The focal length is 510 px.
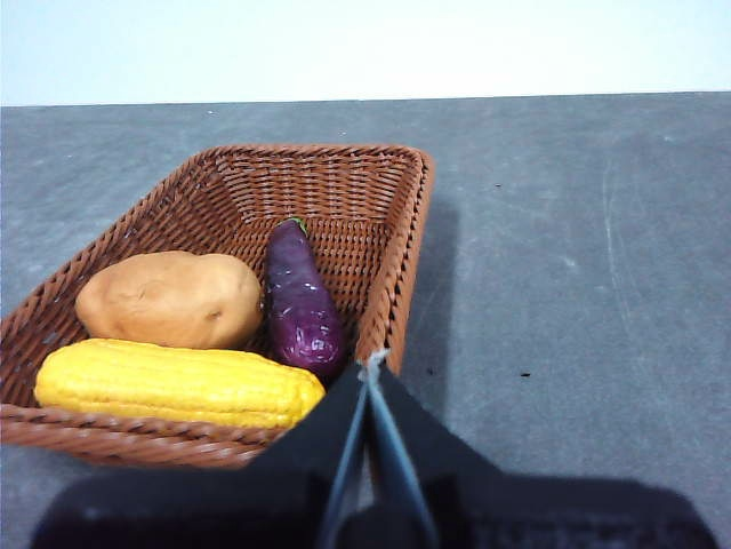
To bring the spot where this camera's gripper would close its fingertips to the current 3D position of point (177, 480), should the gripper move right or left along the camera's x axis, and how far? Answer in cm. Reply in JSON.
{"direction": "left", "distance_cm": 2.1}

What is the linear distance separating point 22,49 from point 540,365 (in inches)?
32.33

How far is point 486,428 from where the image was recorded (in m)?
0.260

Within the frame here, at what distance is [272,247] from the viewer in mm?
319

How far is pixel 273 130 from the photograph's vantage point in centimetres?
63.6

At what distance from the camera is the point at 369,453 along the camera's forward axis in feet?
0.382

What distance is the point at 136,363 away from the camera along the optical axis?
233 mm

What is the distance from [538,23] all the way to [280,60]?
0.338 meters

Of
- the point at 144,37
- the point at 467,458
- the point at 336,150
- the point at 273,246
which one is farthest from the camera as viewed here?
the point at 144,37

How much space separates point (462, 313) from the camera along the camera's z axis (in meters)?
0.334

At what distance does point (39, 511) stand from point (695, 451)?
0.305 meters

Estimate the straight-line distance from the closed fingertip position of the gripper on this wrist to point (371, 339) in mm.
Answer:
94

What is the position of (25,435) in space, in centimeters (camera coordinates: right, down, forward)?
(-12.9, 6.0, 19.0)

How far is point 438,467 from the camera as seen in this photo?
80 mm

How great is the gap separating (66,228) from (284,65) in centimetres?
38.3

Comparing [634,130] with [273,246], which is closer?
[273,246]

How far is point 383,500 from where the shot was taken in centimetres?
10.3

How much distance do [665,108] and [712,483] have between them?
53.5 cm

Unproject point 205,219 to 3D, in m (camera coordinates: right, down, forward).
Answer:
(-0.128, -0.041, 0.389)

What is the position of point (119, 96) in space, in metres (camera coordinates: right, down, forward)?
(-0.371, -0.256, 0.753)

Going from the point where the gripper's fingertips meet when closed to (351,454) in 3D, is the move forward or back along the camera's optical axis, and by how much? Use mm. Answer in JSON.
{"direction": "back", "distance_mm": 42}

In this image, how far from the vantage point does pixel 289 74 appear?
712 mm

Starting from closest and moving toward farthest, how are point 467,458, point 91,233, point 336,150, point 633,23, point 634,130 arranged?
point 467,458
point 336,150
point 91,233
point 634,130
point 633,23

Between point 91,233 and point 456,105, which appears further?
point 456,105

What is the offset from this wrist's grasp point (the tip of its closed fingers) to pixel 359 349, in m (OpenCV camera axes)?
(-0.007, 0.012, 0.119)

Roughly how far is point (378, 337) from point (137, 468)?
111 millimetres

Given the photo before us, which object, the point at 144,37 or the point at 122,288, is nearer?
the point at 122,288
